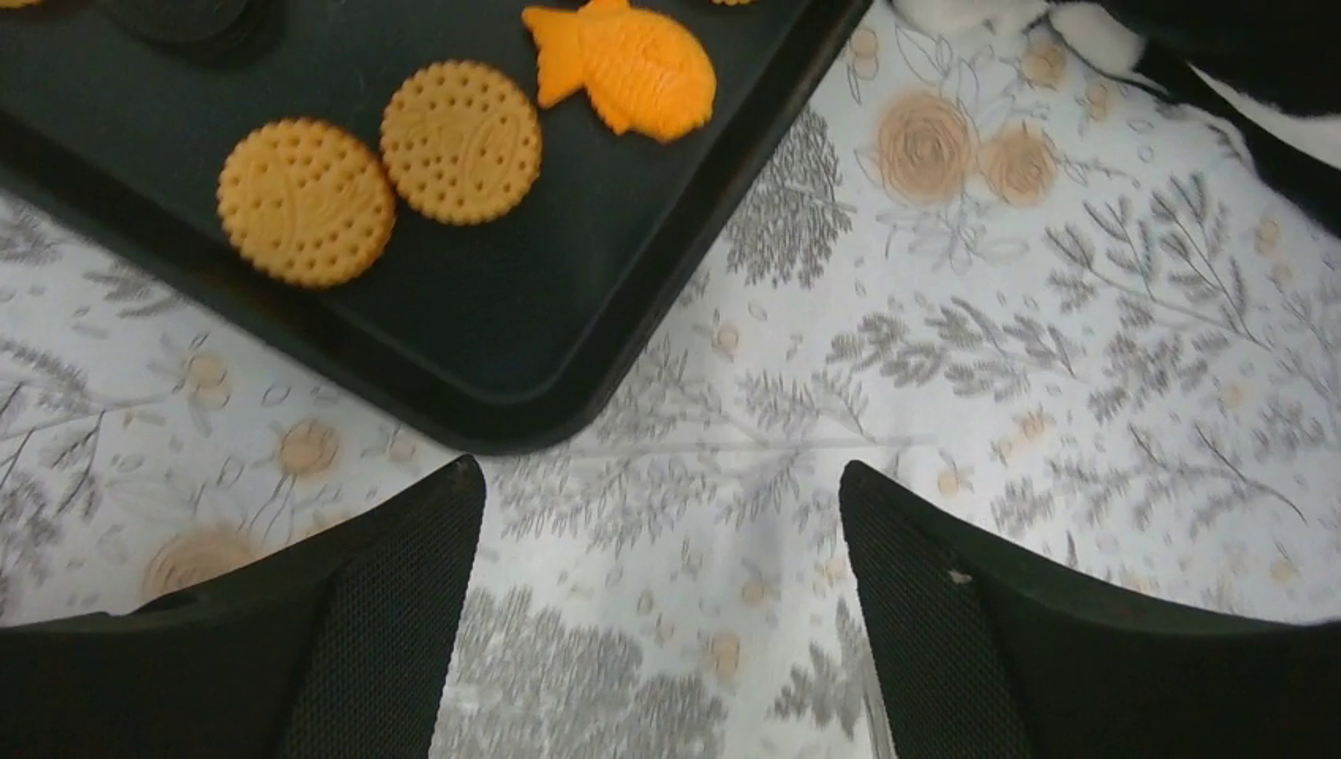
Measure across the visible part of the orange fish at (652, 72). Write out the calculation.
Physical size ≈ 5.5 cm
Endpoints: (539, 53), (715, 83)
Apparent size = √((715 - 539)² + (83 - 53)²) = 179 px
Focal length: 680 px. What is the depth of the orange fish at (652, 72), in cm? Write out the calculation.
Distance = focal length · physical size / apparent size = 680 · 5.5 / 179 = 20.9 cm
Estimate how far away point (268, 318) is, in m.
0.193
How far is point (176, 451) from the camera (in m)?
0.214
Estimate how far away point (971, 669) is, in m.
0.087
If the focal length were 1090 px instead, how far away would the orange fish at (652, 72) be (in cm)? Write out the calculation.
Distance = focal length · physical size / apparent size = 1090 · 5.5 / 179 = 33.5 cm
